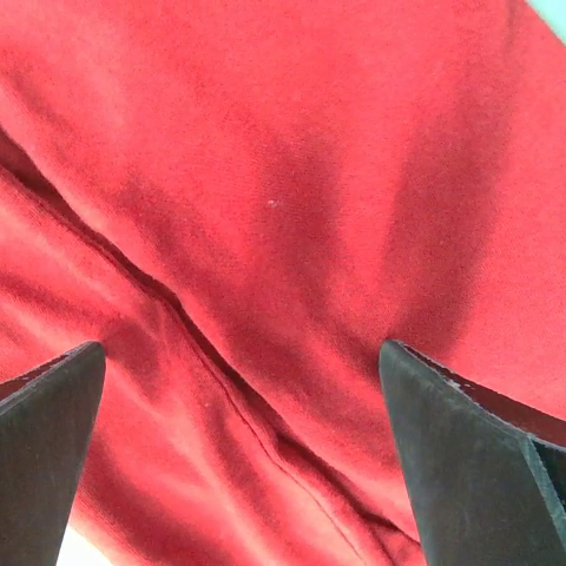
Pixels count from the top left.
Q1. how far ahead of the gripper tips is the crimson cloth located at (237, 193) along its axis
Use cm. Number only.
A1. 2.8

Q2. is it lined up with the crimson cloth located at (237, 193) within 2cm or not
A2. Nope

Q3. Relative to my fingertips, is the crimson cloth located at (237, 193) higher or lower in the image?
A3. Higher

